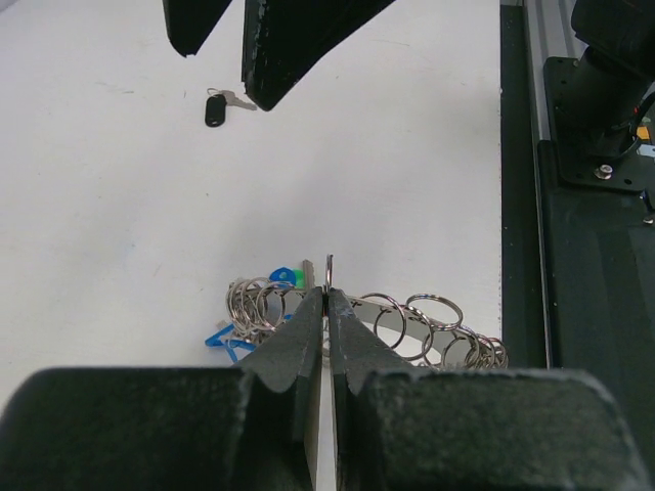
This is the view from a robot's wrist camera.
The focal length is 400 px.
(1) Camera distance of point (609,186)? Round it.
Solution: 14 inches
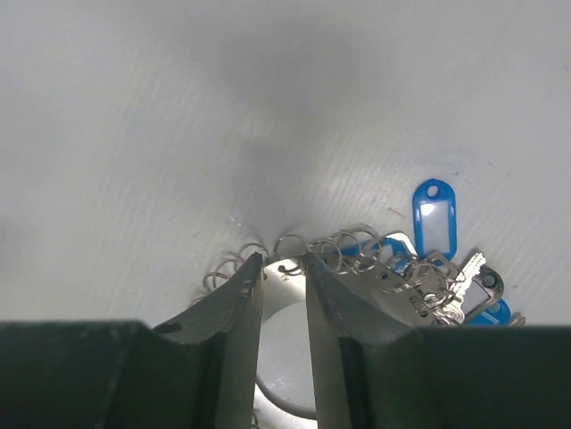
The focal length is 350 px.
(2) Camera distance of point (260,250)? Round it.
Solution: 8 inches
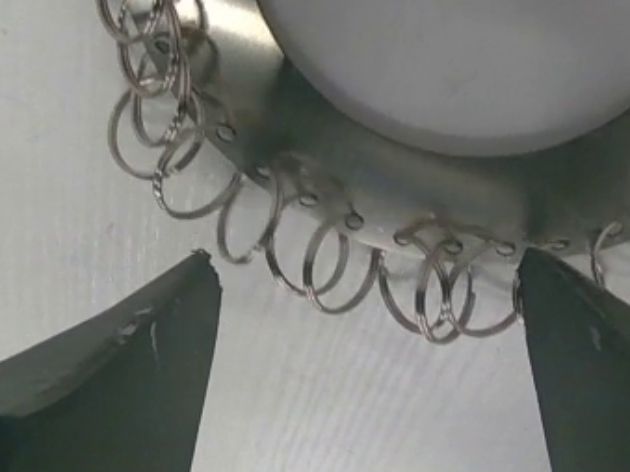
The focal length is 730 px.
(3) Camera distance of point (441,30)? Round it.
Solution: 5 inches
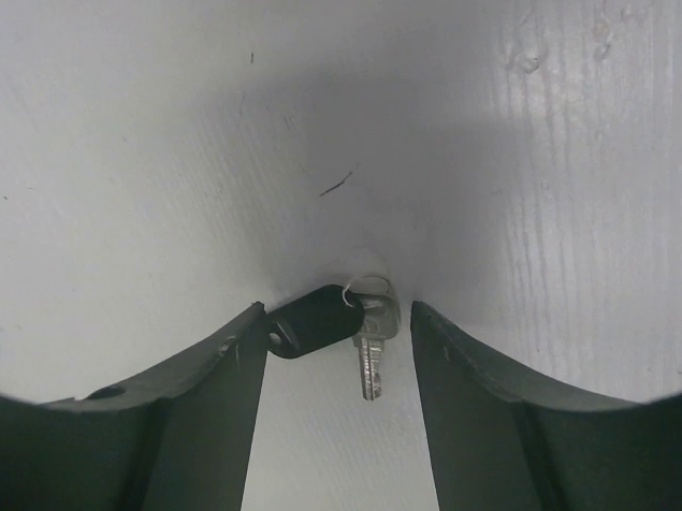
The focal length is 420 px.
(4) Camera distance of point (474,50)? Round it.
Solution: 5 inches
